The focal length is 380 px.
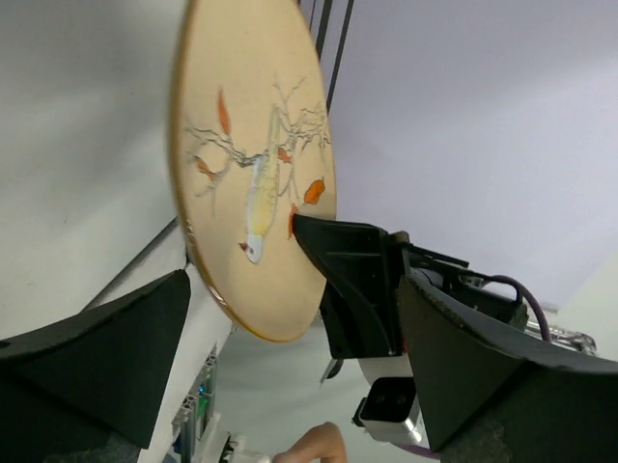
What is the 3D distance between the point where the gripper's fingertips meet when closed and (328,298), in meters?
0.147

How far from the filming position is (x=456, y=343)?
0.303 ft

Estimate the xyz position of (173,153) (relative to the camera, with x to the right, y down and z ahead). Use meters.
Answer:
(-0.044, -0.026, 0.122)

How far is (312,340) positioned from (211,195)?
105.5cm

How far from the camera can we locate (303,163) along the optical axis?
0.873 feet

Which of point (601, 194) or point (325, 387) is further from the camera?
point (325, 387)

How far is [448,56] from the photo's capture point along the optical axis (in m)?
0.706

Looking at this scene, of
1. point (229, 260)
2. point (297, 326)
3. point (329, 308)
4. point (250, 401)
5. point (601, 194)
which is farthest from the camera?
point (250, 401)

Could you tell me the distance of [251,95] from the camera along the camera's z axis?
7.48 inches

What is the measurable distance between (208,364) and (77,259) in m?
0.647

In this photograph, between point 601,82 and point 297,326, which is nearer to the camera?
point 297,326

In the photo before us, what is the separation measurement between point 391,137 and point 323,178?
571 mm

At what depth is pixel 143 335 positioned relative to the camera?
11.0 cm

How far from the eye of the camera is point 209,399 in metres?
0.915

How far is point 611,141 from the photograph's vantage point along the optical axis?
0.730m

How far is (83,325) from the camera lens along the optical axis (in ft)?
0.292

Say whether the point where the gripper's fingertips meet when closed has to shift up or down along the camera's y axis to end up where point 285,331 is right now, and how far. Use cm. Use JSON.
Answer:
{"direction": "down", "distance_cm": 3.5}

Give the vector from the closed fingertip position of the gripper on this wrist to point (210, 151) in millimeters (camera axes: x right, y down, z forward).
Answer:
(-34, -51, 4)

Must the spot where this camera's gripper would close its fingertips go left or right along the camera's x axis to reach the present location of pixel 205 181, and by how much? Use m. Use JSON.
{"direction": "left", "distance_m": 0.035}

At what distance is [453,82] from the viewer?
0.729m

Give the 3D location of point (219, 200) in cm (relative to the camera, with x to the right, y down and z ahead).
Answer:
(-3.9, -1.5, 16.6)

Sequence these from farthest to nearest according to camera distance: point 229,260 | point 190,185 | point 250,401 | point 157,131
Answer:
point 250,401 → point 157,131 → point 229,260 → point 190,185

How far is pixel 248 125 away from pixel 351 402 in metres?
1.255

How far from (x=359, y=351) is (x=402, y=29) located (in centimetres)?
63.8

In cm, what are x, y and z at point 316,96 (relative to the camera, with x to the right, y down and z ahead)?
(0.6, -9.7, 26.8)

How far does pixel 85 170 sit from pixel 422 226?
762mm

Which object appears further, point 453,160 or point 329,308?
point 453,160
